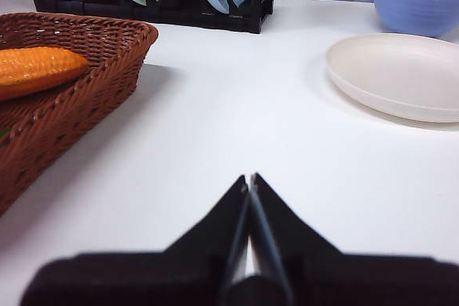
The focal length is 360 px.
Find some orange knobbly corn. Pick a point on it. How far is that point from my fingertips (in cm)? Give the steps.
Where the fingertips would meet: at (249, 183), depth ≈ 13.4 cm
Orange knobbly corn: at (34, 70), depth ≈ 34.0 cm
Ahead = object depth - fingertip depth = 34.0 - 13.4 = 20.6 cm
Right of the fingertips ≈ -20.4 cm
Down from the fingertips ≈ -6.8 cm
Distance = √(ahead² + right² + down²) = √(20.6² + (-20.4)² + (-6.8)²) = 29.8 cm
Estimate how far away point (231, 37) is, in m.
0.563
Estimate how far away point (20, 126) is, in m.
0.230
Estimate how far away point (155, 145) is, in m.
0.326
